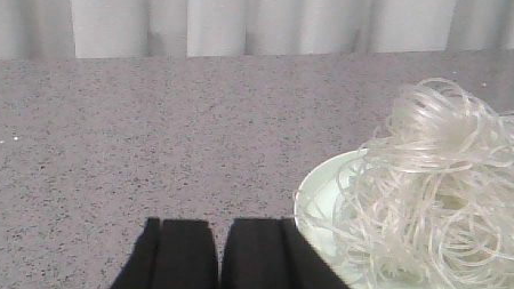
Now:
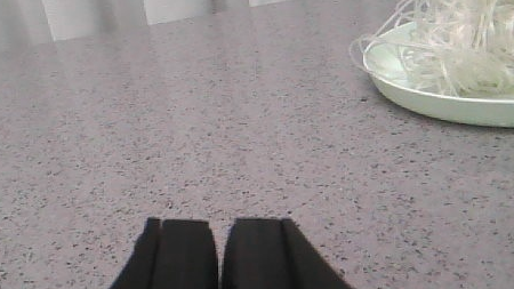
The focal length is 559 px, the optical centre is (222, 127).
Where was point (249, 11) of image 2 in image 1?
[186, 62]
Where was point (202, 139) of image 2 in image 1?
hidden
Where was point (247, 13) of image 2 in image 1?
[184, 62]
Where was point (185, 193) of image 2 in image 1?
out of view
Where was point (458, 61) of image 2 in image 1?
[386, 252]
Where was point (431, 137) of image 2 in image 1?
out of view
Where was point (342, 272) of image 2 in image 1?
out of view
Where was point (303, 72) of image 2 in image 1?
[232, 188]
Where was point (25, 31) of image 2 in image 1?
out of view
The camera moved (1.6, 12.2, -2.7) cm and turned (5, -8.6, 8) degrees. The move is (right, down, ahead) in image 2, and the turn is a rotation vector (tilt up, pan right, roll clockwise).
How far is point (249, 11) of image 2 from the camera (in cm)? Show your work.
Match in image 1: (186, 62)
Lens distortion: small
Corrected for the turn = (186, 62) rotated by (-5, 8.6, -8) degrees = (265, 111)
Parallax in y = 111 - 11 = 100 px
Pixels from centre = 111 - 127 = -16 px
Depth = (focal length * move down - pixels from centre * move ahead) / parallax = (559 * 12.2 - (-16) * (-2.7)) / 100 = (6819.8 - 43.2) / 100 = 6776.6 / 100 = 67.8 cm
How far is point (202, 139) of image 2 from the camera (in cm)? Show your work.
Match in image 1: hidden, so can't triangulate
Estimated depth ≈ 36.5 cm
